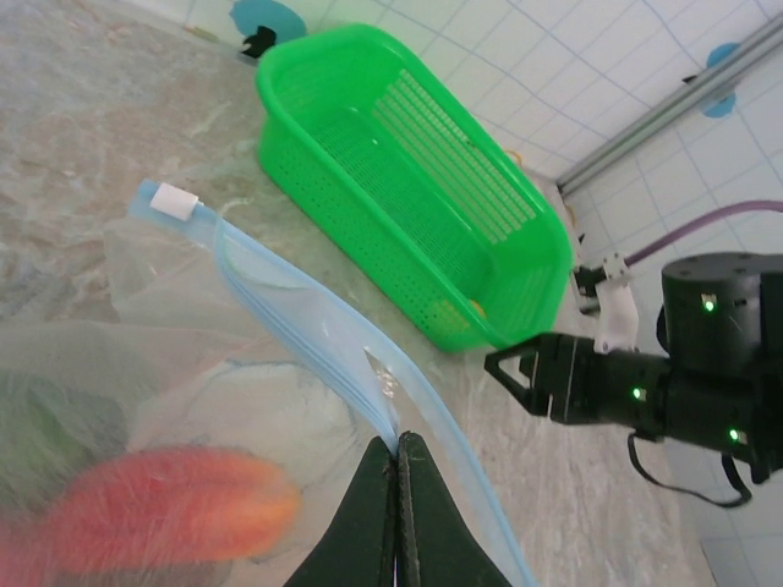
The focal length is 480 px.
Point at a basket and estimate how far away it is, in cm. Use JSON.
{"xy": [371, 146], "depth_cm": 60.4}
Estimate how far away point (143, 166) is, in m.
0.41
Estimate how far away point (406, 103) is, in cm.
60.0
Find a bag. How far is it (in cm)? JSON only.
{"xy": [153, 396], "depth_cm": 32.7}
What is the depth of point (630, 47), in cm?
68.5
